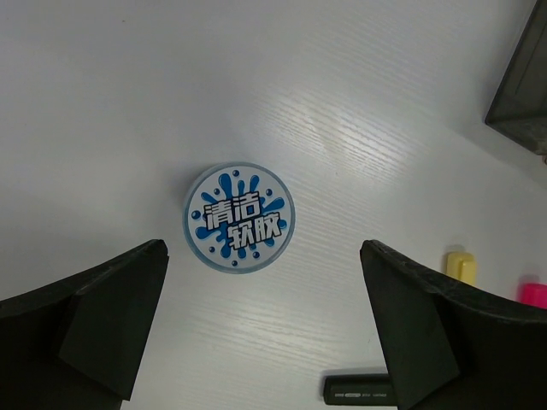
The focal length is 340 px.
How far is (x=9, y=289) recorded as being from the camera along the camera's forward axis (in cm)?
22.6

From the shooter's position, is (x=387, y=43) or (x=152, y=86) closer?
(x=152, y=86)

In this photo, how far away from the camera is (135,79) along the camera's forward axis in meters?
0.230

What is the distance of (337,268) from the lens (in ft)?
0.923

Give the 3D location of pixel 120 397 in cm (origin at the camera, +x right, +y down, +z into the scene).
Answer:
(-5.1, 6.1, 10.8)

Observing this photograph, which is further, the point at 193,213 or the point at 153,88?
the point at 153,88

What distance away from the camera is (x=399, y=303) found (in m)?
0.107

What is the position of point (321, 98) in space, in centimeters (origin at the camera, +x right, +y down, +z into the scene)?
(3.6, -8.7, 26.2)

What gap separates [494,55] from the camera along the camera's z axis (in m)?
0.295

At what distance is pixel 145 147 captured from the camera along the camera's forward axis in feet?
0.775

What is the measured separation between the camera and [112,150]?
0.759 ft

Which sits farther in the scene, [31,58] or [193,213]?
[31,58]

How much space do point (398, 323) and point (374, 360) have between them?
0.222 m

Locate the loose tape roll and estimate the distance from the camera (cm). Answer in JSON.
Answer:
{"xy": [239, 218], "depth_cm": 18.6}

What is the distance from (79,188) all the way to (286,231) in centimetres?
14.8

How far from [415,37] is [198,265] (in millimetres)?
256

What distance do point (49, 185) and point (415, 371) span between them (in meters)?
0.241

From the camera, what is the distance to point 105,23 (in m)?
0.222
